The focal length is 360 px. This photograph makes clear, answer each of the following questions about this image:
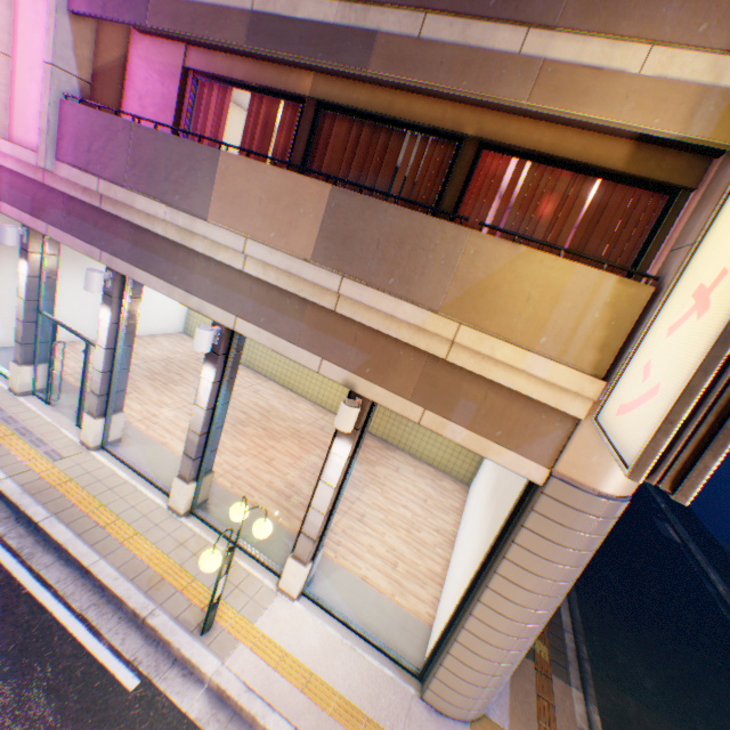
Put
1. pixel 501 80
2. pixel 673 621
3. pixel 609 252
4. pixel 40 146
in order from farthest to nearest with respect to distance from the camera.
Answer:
pixel 673 621 > pixel 40 146 > pixel 609 252 > pixel 501 80

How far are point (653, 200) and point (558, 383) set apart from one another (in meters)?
3.07

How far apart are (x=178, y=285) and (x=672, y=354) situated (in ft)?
23.0

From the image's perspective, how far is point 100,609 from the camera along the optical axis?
5723mm

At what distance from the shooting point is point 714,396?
2.34m

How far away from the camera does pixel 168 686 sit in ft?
16.9

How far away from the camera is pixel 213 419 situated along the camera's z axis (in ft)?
23.2

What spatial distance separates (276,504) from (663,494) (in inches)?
788

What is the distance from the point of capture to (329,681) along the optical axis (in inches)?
224

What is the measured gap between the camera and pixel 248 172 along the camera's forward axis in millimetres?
5457

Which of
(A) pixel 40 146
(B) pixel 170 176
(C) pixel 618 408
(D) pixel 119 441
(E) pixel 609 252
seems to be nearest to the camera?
(C) pixel 618 408

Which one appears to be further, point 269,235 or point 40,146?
point 40,146

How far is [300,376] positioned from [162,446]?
20.5 ft

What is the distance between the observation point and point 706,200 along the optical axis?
3.69m

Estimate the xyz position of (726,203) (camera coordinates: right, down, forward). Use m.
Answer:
(3.03, -1.36, 3.06)

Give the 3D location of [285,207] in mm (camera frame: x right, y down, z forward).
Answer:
(-1151, -2294, 5301)

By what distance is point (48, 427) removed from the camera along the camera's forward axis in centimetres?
861

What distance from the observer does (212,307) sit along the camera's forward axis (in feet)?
20.9

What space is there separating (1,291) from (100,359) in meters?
5.66

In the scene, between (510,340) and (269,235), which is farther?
(269,235)

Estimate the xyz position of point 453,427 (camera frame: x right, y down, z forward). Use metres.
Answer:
(1.23, 0.86, 5.06)

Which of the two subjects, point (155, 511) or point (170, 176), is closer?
point (170, 176)

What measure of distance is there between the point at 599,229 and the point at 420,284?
287 cm
